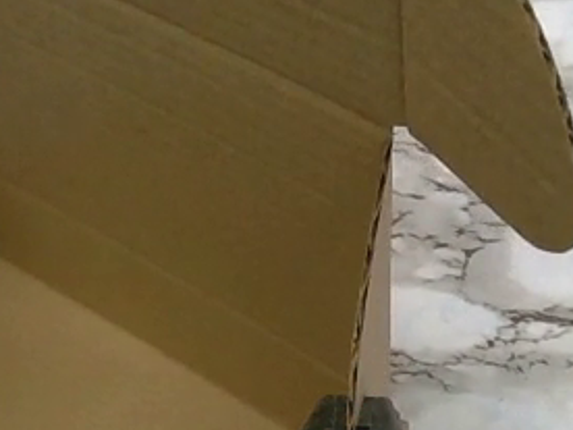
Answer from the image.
In the depth comparison of the point at x=25, y=345 and the point at x=358, y=229, the closer one is the point at x=358, y=229.
Looking through the camera, the point at x=418, y=420 is about 10.5 inches away.
Seen from the camera, the point at x=540, y=198 lies at a depth of 5.0 inches.
The distance between the camera and the point at x=106, y=179 comes out to 8.6 inches.
Along the camera's viewing axis, the point at x=142, y=208 is 8.5 inches out.
